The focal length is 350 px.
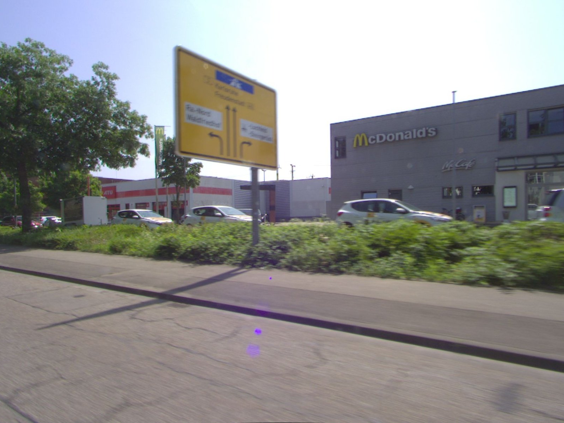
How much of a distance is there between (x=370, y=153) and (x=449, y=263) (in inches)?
767

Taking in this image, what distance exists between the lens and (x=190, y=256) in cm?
1055

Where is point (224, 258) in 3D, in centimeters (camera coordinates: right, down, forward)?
(-170, 132, 1009)

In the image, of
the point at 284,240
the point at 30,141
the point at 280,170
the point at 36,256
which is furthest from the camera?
the point at 30,141

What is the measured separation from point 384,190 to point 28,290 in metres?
22.4

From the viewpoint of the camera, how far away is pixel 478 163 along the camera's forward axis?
22.2 meters

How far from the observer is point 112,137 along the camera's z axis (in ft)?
73.7

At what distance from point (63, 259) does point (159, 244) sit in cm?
360

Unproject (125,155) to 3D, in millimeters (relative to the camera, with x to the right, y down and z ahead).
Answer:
(-10849, -3698, 23956)

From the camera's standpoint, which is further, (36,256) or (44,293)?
(36,256)

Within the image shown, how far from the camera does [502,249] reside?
7.46 m

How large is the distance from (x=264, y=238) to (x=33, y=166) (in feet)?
56.9

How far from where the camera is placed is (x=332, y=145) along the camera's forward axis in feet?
91.0

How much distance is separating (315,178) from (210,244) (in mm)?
48151

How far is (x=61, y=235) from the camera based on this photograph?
51.1 feet

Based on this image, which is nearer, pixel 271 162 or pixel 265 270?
pixel 265 270

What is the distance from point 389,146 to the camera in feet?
83.0

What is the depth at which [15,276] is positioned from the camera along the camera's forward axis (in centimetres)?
943

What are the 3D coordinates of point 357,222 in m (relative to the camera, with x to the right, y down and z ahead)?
(2.72, 0.38, 12.44)

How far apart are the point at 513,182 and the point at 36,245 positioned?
87.3 ft

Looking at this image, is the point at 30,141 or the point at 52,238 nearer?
the point at 52,238

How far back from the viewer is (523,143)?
21.0 m

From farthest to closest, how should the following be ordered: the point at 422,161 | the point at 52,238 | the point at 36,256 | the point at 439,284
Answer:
the point at 422,161, the point at 52,238, the point at 36,256, the point at 439,284
